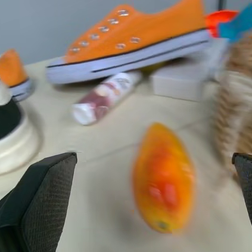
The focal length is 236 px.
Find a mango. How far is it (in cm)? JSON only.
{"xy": [163, 177], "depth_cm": 17.8}
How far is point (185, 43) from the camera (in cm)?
32.5
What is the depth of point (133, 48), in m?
0.340
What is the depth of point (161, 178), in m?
0.177
